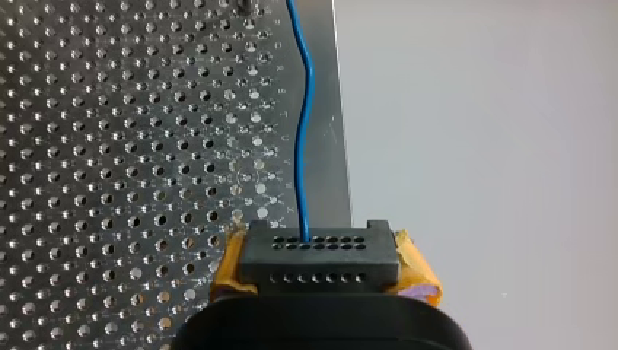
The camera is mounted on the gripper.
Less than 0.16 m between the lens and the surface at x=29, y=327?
no
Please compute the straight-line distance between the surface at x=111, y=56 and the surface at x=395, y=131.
0.243 m
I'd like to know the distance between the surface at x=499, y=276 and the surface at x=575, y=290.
0.068 m
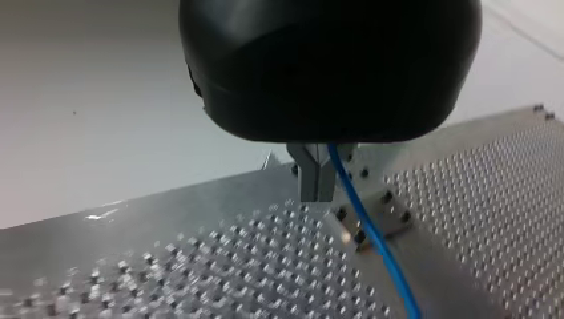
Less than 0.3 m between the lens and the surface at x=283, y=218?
no
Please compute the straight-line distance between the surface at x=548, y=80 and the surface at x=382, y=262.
1.061 m
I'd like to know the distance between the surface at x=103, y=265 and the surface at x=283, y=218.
0.162 m
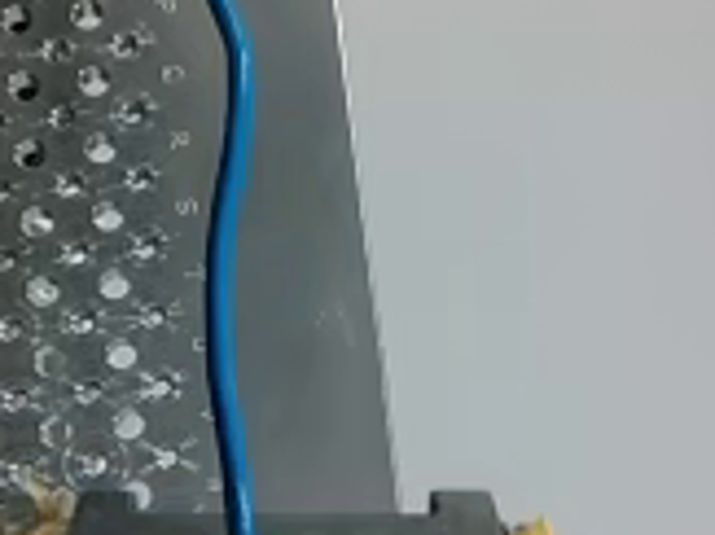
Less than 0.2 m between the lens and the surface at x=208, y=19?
no
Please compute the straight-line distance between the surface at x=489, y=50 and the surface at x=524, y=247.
0.060 m
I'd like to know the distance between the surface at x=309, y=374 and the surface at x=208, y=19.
0.108 m
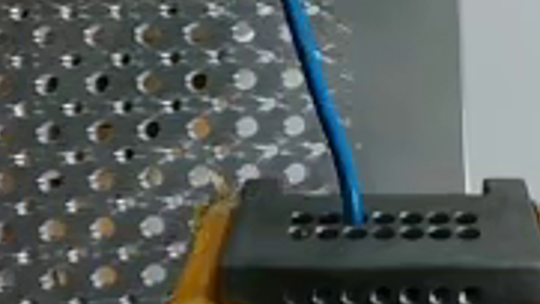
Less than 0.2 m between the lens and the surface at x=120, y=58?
no
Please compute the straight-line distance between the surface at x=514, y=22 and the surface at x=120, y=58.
0.168 m
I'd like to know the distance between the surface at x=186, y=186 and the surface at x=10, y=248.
0.075 m
